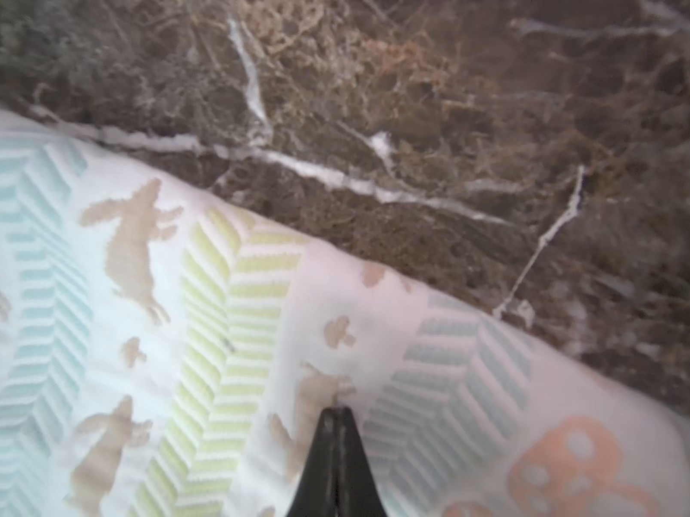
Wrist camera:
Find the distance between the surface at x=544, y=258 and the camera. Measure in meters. 0.098 meters
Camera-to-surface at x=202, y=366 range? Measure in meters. 0.095 meters
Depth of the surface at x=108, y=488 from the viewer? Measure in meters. 0.098 meters
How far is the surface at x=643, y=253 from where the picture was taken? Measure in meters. 0.097 meters
